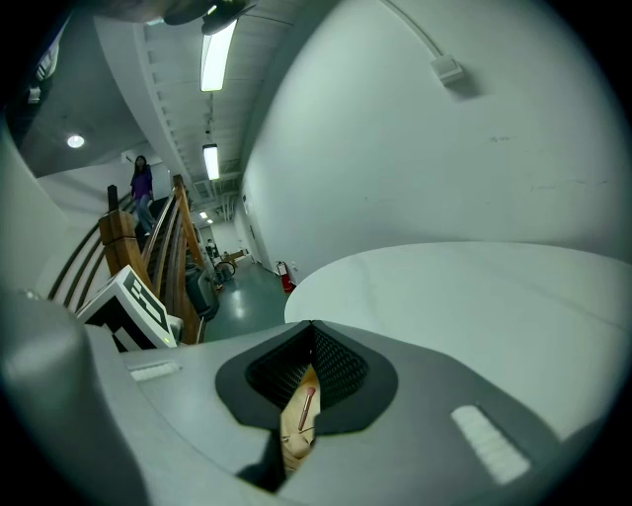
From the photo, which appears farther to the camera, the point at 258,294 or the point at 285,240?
the point at 258,294

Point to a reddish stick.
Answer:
(306, 405)

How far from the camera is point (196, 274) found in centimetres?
169.5

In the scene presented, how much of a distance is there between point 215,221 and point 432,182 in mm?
4916

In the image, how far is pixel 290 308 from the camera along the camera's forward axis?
340mm

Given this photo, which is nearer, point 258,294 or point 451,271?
point 451,271

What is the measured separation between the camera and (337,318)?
0.27m

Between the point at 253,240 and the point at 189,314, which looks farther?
the point at 253,240

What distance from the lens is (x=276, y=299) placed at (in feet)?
6.40

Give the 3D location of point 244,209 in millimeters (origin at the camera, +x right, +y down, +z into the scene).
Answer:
(-1802, -1096, 3528)

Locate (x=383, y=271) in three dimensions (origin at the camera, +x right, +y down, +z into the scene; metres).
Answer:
(0.192, 0.054, 0.399)

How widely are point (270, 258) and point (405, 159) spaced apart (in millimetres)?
2618

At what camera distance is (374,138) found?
1.722 feet

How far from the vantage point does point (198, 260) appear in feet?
7.28

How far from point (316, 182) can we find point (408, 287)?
34.43 inches

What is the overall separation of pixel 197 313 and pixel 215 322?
0.28 metres

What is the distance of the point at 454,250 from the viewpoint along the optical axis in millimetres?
365

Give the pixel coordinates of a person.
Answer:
[144, 182]

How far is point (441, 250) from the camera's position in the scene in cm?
39.6
